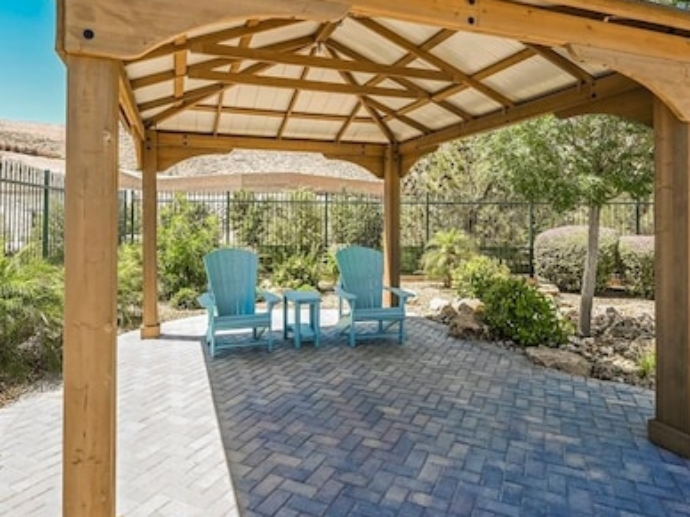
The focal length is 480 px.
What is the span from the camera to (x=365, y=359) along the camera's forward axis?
5220 millimetres

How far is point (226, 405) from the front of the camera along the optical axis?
3860mm

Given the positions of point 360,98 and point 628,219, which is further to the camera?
point 628,219

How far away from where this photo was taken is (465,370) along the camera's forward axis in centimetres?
496

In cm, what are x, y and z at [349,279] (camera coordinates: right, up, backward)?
(4, -25, -605)

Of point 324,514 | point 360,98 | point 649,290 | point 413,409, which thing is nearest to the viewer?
point 324,514

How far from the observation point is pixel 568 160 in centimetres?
596

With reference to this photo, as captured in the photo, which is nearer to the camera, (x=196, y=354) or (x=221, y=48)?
(x=221, y=48)

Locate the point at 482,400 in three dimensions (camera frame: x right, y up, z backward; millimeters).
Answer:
(1127, -1157, -4144)

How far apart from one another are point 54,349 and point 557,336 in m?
5.41

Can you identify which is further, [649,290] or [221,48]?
[649,290]

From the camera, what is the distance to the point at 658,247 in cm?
335

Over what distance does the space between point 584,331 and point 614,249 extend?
149 inches

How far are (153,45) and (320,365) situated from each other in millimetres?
3721

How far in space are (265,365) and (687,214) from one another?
374 cm

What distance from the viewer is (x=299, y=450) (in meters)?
3.17

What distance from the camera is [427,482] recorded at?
284 cm

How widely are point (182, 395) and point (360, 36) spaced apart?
3.49 metres

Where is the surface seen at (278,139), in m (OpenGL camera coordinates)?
(-0.97, 1.73, -6.72)

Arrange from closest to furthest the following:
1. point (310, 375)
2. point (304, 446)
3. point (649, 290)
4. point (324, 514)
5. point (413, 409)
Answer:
point (324, 514), point (304, 446), point (413, 409), point (310, 375), point (649, 290)

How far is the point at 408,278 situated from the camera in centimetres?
1108

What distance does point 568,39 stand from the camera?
2812 millimetres

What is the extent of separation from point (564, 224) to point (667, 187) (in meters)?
9.52
